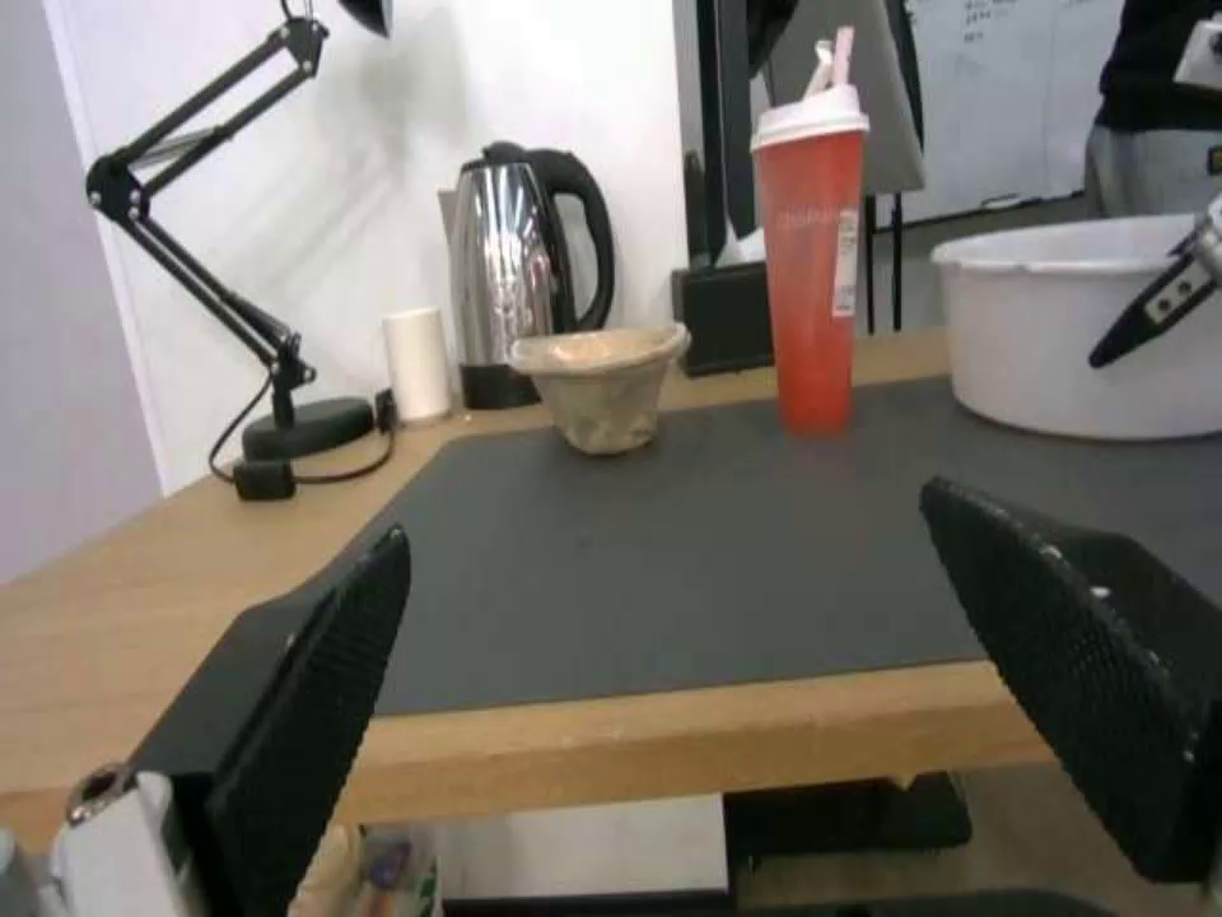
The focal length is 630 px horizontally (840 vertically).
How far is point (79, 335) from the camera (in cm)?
87.0
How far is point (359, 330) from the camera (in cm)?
91.0
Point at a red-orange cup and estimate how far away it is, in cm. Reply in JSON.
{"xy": [810, 268], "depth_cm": 46.8}
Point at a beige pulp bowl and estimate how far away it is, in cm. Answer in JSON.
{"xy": [605, 382], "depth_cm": 46.5}
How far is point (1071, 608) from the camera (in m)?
0.08
